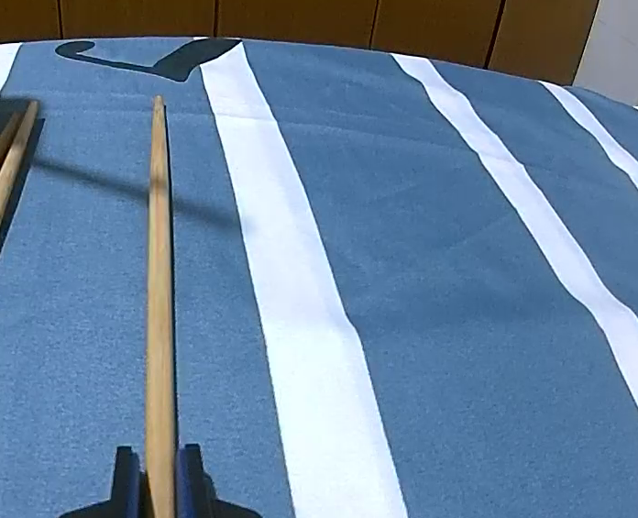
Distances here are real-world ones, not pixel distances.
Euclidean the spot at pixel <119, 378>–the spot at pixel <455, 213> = 0.154 metres.
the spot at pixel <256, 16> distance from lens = 1.320 metres.
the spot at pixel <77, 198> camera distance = 0.190 metres.
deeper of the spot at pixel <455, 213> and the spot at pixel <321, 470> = The spot at pixel <455, 213>.
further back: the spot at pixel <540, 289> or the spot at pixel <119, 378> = The spot at pixel <540, 289>.
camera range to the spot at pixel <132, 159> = 0.214 metres.
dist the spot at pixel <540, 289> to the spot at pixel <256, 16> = 1.287 metres.
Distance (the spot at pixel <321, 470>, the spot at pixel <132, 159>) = 0.144 metres.
